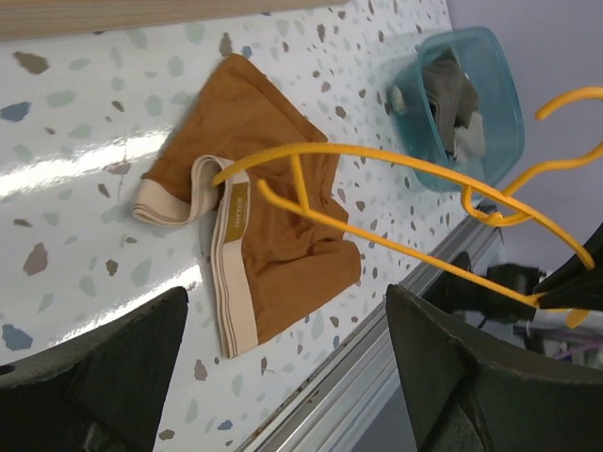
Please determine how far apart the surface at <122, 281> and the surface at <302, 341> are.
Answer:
I get 21.2 centimeters.
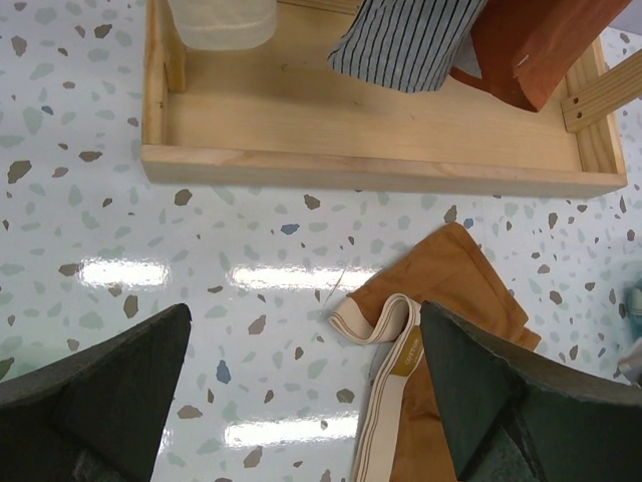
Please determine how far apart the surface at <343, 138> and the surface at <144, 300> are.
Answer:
I get 26.5 centimeters.
